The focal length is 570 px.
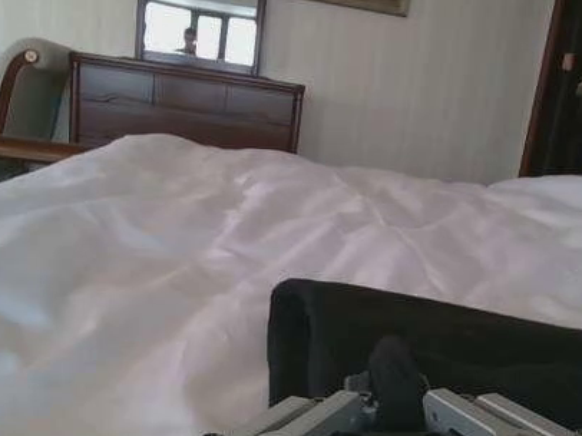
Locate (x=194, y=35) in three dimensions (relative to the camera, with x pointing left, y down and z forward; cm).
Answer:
(54.1, -103.8, 336.8)

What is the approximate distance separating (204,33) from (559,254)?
3.01 m

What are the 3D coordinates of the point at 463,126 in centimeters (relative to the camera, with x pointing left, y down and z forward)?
(-112.8, -59.3, 363.3)

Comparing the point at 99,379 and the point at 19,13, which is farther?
the point at 19,13

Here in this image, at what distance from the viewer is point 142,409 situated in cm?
26.0

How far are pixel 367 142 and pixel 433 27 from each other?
809mm

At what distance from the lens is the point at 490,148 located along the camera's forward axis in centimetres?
367.5

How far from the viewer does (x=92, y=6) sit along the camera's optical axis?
331.9cm

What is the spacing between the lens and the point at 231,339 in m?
0.34

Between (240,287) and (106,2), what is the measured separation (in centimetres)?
327.0

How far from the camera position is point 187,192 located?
2.686ft

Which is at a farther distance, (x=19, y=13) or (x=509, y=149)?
(x=509, y=149)

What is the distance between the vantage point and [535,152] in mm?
3548

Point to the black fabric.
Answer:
(392, 365)

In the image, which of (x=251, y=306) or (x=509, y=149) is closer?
(x=251, y=306)

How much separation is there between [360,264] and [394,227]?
0.20 metres

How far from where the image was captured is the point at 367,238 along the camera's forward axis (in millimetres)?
635

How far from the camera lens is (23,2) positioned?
10.800 ft
